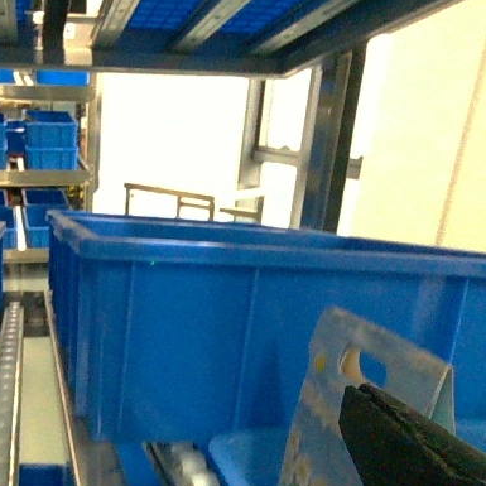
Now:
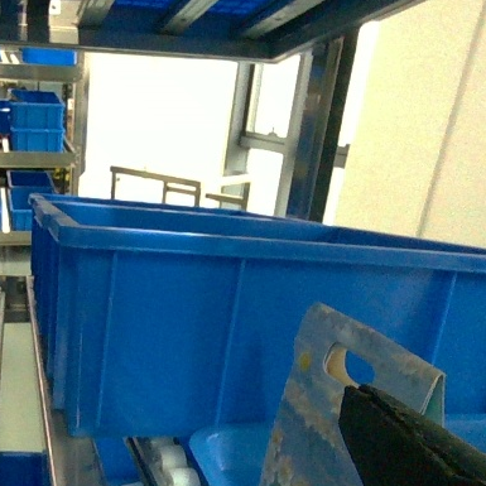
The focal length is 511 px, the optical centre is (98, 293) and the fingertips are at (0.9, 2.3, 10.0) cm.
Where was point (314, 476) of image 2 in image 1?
[332, 474]
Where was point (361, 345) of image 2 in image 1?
[374, 345]
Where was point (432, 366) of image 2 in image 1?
[443, 361]
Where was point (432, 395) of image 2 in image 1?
[441, 390]
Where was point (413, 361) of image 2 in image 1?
[423, 358]
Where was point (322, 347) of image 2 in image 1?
[336, 349]
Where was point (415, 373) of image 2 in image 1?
[426, 369]
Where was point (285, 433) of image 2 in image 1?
[303, 434]
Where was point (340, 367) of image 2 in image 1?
[354, 368]
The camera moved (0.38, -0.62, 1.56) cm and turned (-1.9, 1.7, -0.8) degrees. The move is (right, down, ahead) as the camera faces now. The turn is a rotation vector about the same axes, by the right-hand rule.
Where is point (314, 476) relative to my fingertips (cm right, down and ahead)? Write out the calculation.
Same point in image 1: (332, 474)
Lens distortion: small
With the camera's turn undone = (332, 474) rotated by (1.9, -1.7, 0.8) degrees = (309, 456)
Shift in y = 456 - 476 = -20 px
Pixels from centre = 456 - 293 = 163 px
Depth = (focal length × move down - pixels from centre × move ahead) / shift = (511 × (-0.62) - 163 × 1.56) / (-20) = (-316.82 - 254.28) / (-20) = -571.1 / (-20) = 28.6 cm
Right of the camera = (x - centre x) × depth / focal length = (314 - 98) × 28.6 / 511 = 12.1 cm
Down from the camera = (y - centre y) × depth / focal length = (476 - 293) × 28.6 / 511 = 10.2 cm
From the fingertips = (right, down, depth) - fingertips = (12.1, 10.2, 28.6) - (0.9, 2.3, 10.0) = (11.2, 7.9, 18.6) cm
If I closed now, would that point be between the fingertips? no
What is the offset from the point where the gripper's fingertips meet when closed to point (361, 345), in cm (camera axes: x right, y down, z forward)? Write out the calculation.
Same point in image 1: (374, 345)
Lens distortion: small
With the camera's turn undone = (374, 345) rotated by (1.9, -1.7, 0.8) degrees = (353, 331)
Shift in y = 331 - 345 = -14 px
Pixels from centre = 331 - 293 = 38 px
Depth = (focal length × move down - pixels from centre × move ahead) / shift = (511 × (-0.62) - 38 × 1.56) / (-14) = (-316.82 - 59.28) / (-14) = -376.1 / (-14) = 26.9 cm
Right of the camera = (x - centre x) × depth / focal length = (361 - 98) × 26.9 / 511 = 13.8 cm
Down from the camera = (y - centre y) × depth / focal length = (345 - 293) × 26.9 / 511 = 2.7 cm
From the fingertips = (right, down, depth) - fingertips = (13.8, 2.7, 26.9) - (0.9, 2.3, 10.0) = (12.9, 0.4, 16.9) cm
If I closed now, would that point be between the fingertips? no
